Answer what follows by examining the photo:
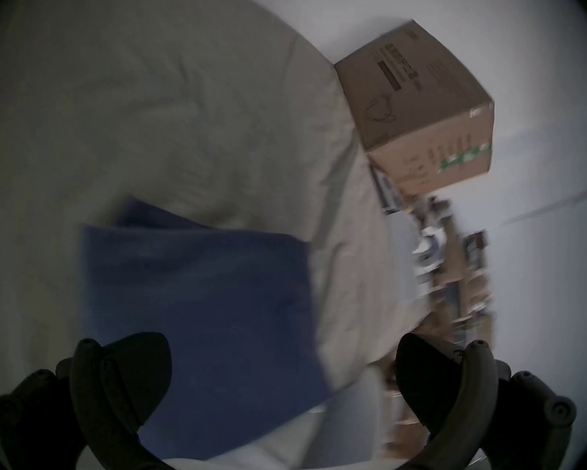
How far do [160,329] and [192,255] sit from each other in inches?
2.68

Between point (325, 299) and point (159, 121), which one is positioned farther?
point (325, 299)

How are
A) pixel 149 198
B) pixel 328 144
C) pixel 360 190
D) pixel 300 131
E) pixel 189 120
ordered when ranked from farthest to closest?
1. pixel 360 190
2. pixel 328 144
3. pixel 300 131
4. pixel 189 120
5. pixel 149 198

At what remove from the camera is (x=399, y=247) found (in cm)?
59.2

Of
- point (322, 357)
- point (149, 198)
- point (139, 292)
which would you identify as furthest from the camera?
point (322, 357)

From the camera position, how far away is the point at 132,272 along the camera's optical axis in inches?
4.56

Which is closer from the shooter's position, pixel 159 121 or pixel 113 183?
pixel 113 183

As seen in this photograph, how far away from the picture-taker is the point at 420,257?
0.549m

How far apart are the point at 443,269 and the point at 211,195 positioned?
1.425m

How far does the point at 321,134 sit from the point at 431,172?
610 millimetres

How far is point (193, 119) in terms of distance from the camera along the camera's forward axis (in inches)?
7.93

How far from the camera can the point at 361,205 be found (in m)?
0.481

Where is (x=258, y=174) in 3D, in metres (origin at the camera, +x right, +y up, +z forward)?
(-0.044, 0.079, 0.259)

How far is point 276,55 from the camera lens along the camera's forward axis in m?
0.395

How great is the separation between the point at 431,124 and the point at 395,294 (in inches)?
20.59

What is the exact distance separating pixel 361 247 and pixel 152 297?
38.7cm

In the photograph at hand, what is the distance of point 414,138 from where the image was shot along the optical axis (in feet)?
1.831

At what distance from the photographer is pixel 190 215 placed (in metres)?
0.181

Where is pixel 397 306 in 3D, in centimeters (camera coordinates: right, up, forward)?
(29.4, -20.1, 52.0)

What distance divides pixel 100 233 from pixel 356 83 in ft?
3.146

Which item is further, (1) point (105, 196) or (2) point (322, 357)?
(2) point (322, 357)

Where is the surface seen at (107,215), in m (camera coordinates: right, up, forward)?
(-0.150, 0.016, 0.123)

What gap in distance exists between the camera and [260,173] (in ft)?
0.859
